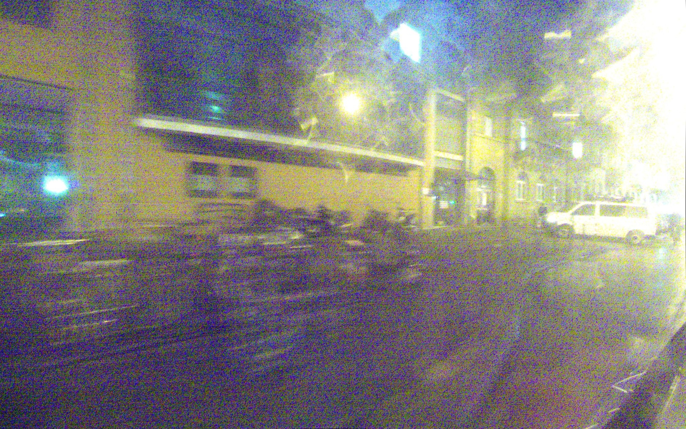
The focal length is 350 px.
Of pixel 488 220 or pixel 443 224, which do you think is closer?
pixel 443 224

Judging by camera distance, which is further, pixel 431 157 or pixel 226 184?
pixel 431 157

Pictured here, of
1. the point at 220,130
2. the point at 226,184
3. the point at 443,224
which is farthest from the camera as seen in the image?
the point at 443,224

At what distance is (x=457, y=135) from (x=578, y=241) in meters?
7.99

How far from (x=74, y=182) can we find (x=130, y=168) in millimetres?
1301

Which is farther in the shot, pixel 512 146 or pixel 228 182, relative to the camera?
pixel 512 146

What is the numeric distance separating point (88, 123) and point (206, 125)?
2.81 m

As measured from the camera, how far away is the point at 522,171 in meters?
23.8

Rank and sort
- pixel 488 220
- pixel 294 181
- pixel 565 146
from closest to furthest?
1. pixel 294 181
2. pixel 488 220
3. pixel 565 146

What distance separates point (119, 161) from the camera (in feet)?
31.1

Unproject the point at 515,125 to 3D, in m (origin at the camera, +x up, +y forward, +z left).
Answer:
(5.26, 22.82, -11.36)

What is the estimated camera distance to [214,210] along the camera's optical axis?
11.1m

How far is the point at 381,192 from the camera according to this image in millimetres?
15806

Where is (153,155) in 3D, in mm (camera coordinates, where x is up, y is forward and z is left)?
(1480, 9991, 5222)

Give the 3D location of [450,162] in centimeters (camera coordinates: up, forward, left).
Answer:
(258, 1973, -623)

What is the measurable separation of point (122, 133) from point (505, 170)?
2126 centimetres

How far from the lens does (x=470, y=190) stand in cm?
2028

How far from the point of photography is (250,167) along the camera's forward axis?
39.3ft

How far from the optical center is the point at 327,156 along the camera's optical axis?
13.8 m

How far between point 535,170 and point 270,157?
2037cm

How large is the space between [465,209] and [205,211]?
1477cm

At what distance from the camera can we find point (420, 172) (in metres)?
17.5

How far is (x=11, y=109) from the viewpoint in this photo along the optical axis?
11.0 metres
